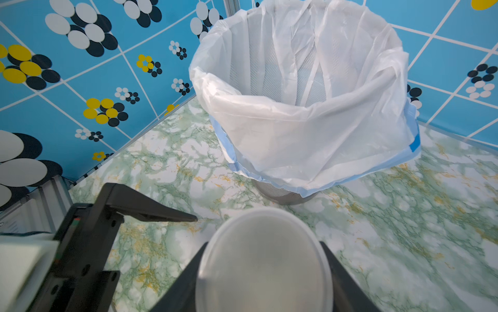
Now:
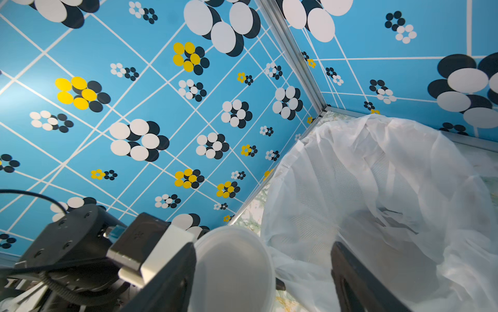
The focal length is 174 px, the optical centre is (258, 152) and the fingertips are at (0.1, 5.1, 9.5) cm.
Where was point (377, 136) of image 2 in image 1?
[316, 20]
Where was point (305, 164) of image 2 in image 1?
[243, 37]
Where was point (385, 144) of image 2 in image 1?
[320, 31]
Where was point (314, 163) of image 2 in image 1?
[251, 43]
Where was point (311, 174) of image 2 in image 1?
[245, 55]
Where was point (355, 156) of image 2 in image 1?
[291, 46]
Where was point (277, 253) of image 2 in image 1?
[214, 77]
